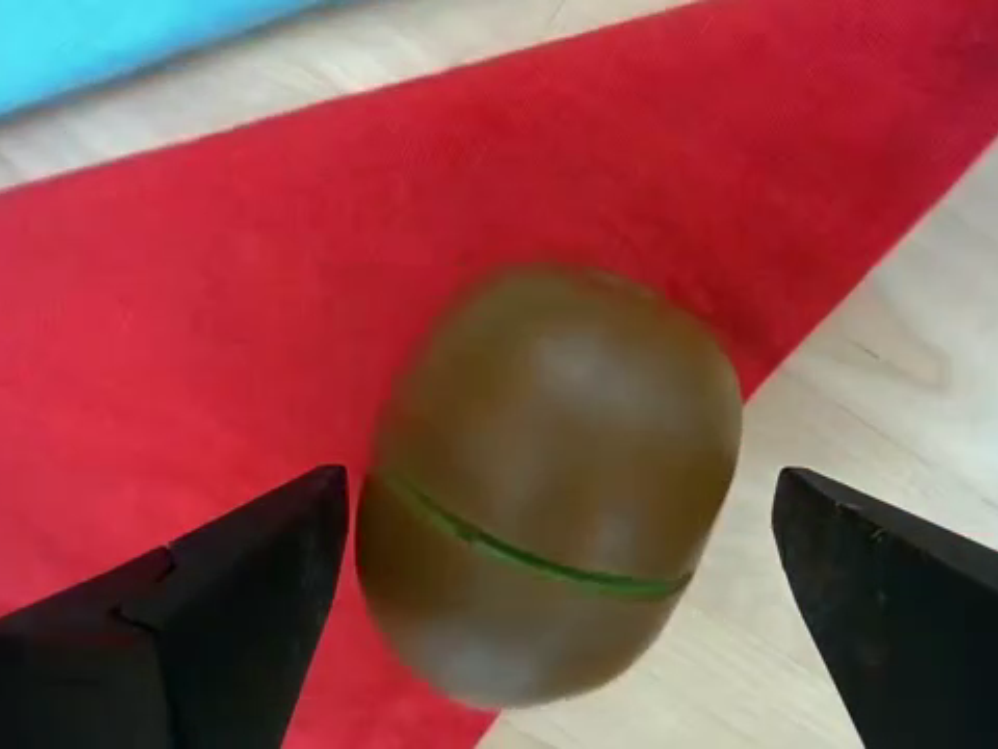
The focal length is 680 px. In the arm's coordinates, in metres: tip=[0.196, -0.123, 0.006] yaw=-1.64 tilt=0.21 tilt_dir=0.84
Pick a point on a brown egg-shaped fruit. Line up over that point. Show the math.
Brown egg-shaped fruit: pixel (549, 483)
Spot straight below the gripper: (567, 499)
Gap right in the image ~ 0.000 m
Gap up in the image ~ 0.012 m
Image right, in the arm's axes = (cos(yaw), sin(yaw)) = (cos(-1.64), sin(-1.64)) = (-0.069, -0.998)
Image up, in the arm's axes = (-sin(yaw), cos(yaw)) = (0.998, -0.069)
Move = gap right * image right + gap up * image up = 0.000 * (-0.069, -0.998) + 0.012 * (0.998, -0.069) = (0.012, -0.001) m
New position = tip + move = (0.196, -0.123) + (0.012, -0.001) = (0.208, -0.124) m
Length of the move = sqrt(0.012**2 + (-0.001)**2) = 0.012 m
Lined up before moving (within 0.02 m)? 0.012 < 0.02, so yes
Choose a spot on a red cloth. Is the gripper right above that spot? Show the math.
Red cloth: pixel (146, 356)
Spot straight below the gripper: (567, 499)
Gap right in the image ~ -0.079 m
Gap up in the image ~ 0.021 m
Image right, in the arm's axes = (cos(yaw), sin(yaw)) = (cos(-1.64), sin(-1.64)) = (-0.069, -0.998)
Image up, in the arm's axes = (-sin(yaw), cos(yaw)) = (0.998, -0.069)
Move = gap right * image right + gap up * image up = -0.079 * (-0.069, -0.998) + 0.021 * (0.998, -0.069) = (0.026, 0.077) m
New position = tip + move = (0.196, -0.123) + (0.026, 0.077) = (0.222, -0.046) m
Length of the move = sqrt(0.026**2 + 0.077**2) = 0.081 m
Lined up (within 0.02 m)? 0.081 >= 0.02, so no
